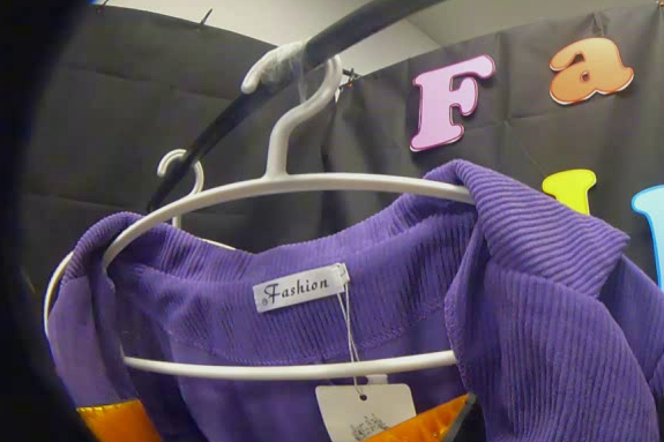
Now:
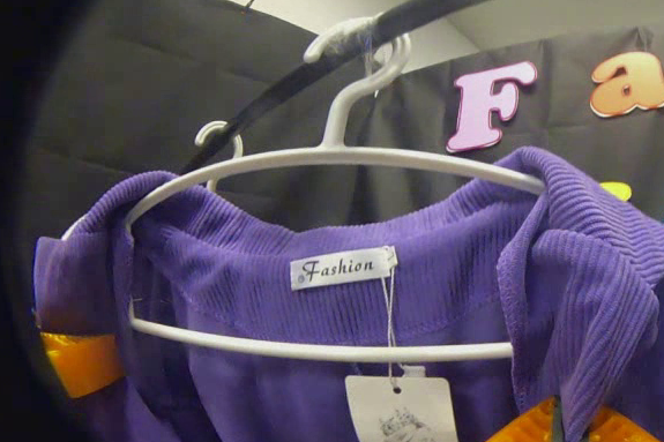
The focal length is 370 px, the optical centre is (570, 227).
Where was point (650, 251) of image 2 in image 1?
[586, 248]
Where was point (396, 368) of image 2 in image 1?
[360, 378]
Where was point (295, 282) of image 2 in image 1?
[259, 305]
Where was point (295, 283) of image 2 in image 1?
[260, 306]
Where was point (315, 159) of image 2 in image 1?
[260, 191]
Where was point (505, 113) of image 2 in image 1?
[465, 108]
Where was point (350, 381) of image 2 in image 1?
[320, 392]
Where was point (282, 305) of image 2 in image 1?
[251, 327]
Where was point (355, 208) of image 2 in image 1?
[325, 216]
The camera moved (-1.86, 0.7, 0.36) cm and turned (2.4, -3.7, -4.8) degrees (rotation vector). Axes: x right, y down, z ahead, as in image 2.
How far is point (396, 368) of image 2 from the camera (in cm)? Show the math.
Same point in image 1: (360, 378)
Lens distortion: too large to triangulate
Depth ≈ 14.3 cm
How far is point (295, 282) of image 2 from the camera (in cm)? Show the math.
Same point in image 1: (259, 305)
Lens distortion: too large to triangulate
Depth ≈ 13.3 cm
